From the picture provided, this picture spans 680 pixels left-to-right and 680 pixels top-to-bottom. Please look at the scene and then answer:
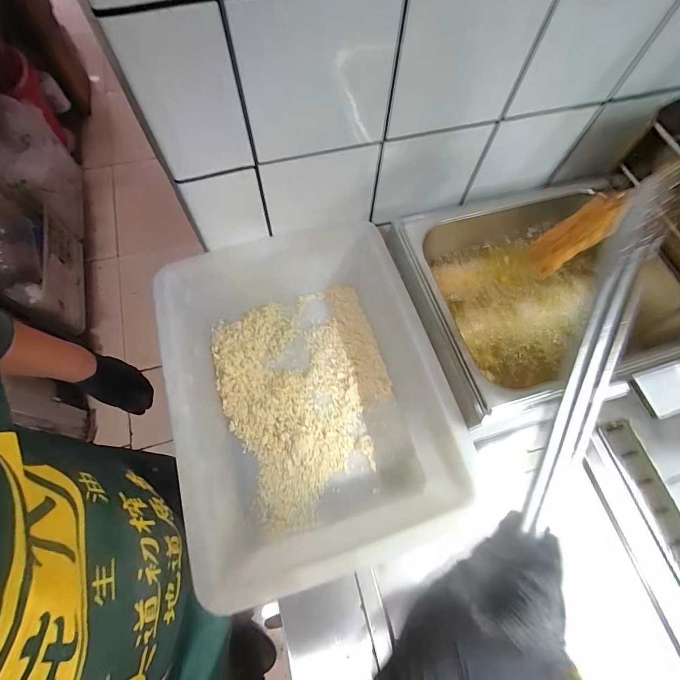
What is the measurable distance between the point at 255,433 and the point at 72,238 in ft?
8.30

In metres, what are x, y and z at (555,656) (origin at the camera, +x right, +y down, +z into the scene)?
(0.109, 0.160, 0.184)

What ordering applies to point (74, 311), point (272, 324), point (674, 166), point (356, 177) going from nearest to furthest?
point (674, 166)
point (356, 177)
point (272, 324)
point (74, 311)

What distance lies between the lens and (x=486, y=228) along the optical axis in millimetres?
630

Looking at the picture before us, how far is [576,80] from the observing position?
1.599ft

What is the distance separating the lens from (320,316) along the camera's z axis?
0.63 m

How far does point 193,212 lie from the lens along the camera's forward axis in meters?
0.47

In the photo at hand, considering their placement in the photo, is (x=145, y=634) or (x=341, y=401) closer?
(x=145, y=634)

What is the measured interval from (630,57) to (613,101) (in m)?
0.07

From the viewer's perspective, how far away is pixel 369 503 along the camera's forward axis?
0.51m

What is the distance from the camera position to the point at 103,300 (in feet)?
7.02

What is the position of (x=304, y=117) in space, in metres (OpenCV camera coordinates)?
(-0.081, -0.506, 0.827)

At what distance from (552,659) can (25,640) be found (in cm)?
25.8

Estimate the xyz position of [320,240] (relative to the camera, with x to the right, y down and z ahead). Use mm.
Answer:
(-31, -160, 585)

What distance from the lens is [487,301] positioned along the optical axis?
0.56 metres

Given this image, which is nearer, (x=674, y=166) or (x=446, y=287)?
(x=674, y=166)

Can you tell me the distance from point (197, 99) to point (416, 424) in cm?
48.5

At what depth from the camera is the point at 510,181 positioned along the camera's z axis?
631mm

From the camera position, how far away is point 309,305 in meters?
0.65

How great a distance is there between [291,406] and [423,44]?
534mm

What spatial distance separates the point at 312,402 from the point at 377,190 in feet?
1.10

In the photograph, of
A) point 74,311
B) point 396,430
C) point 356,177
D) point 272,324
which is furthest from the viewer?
point 74,311
